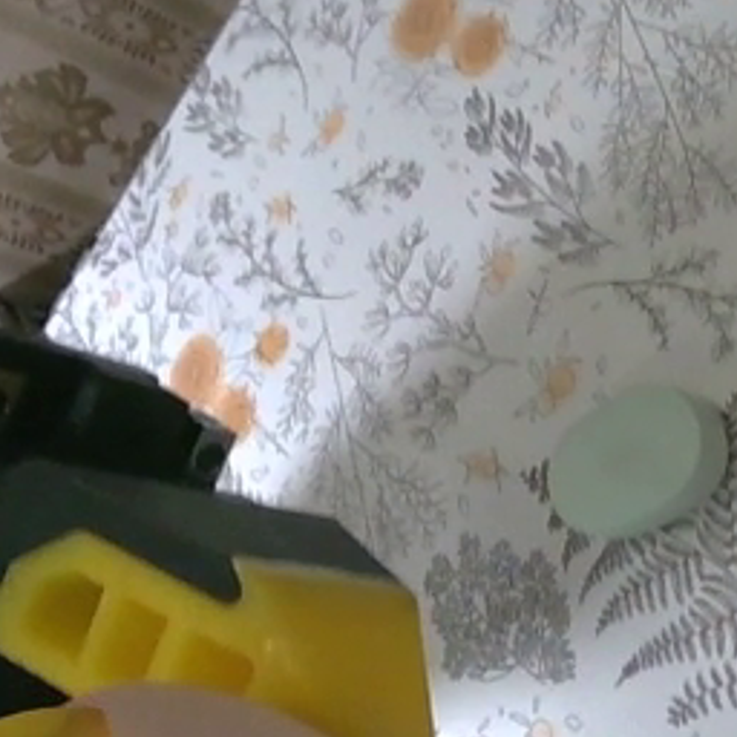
If the mint green case at x=640, y=462 were pushed to the left in the image, would it end up nearer the photo's centre? Return JSON. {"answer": "yes"}
If the mint green case at x=640, y=462 were pushed sideways toward the image's middle, would it go left or right? Return JSON. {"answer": "left"}
